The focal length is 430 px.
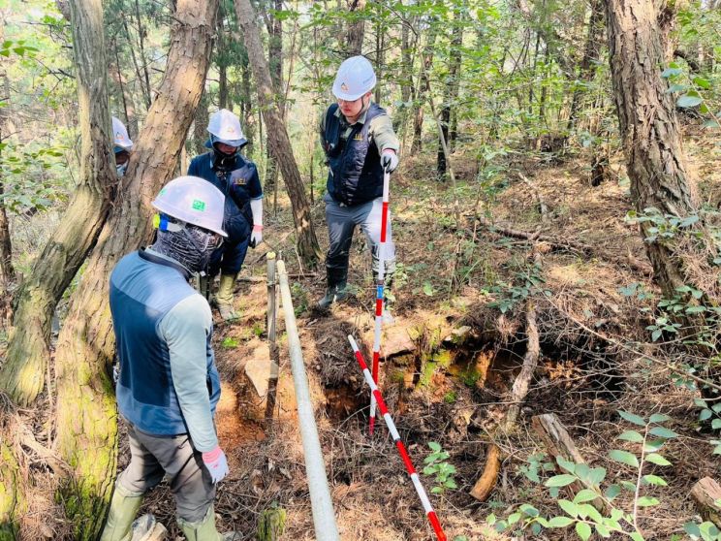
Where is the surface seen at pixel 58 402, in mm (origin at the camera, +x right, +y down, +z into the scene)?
(-1910, 837, 2704)

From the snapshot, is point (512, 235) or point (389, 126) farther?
point (512, 235)

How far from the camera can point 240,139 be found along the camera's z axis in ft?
13.3

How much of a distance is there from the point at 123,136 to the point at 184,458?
3.16m

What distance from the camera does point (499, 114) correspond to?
507cm

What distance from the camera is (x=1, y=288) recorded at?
19.4 ft

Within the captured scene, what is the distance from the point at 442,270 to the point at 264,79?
3.87 metres

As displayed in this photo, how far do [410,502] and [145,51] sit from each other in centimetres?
1670

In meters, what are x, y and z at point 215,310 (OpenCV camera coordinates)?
(-1.79, 0.50, 5.27)

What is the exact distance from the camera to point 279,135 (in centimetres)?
620

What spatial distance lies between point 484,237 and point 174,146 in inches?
151

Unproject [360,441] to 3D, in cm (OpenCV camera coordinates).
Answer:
(0, 151, 377)

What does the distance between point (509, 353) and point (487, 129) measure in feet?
9.03

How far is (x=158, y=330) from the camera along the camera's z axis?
1.94m

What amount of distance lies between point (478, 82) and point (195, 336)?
470cm

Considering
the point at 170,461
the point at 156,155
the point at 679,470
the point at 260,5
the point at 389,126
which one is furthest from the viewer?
the point at 260,5

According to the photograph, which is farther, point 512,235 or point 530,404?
point 512,235

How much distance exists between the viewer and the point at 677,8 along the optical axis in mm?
4800

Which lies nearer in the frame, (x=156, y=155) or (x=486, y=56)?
(x=156, y=155)

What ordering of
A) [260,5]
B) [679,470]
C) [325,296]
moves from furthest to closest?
[260,5] > [325,296] > [679,470]

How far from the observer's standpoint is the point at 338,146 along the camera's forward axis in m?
4.06

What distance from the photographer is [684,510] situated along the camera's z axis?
2357mm

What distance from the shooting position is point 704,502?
181cm
